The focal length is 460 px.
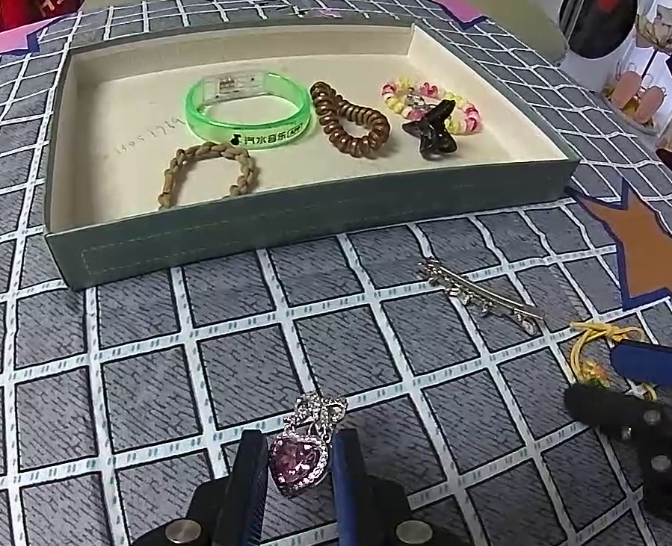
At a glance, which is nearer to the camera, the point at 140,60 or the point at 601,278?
the point at 601,278

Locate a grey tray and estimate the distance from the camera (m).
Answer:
(294, 231), 0.208 m

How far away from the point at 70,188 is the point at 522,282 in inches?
9.20

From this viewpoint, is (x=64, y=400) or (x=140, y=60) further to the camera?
(x=140, y=60)

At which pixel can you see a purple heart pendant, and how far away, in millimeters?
[296, 464], 115 millimeters

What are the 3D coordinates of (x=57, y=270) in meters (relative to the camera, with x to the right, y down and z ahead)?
(-0.127, -0.004, 0.184)

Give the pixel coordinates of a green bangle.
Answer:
[250, 110]

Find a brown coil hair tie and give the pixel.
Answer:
(347, 121)

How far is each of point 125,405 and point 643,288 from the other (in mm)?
287

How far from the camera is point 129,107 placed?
274 mm

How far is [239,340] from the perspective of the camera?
0.176 meters

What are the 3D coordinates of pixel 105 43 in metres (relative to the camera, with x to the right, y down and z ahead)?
(-0.163, -0.174, 0.277)

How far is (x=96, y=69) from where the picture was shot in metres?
0.288

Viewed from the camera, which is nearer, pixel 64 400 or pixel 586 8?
pixel 64 400

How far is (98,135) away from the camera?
0.249 m

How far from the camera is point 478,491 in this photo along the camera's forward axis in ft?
0.493

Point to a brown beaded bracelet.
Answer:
(209, 173)

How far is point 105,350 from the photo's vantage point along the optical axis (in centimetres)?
16.3

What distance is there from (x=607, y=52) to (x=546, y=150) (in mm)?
2166

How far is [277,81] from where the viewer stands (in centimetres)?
28.5

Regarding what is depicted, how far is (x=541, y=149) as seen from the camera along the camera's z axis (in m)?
0.281
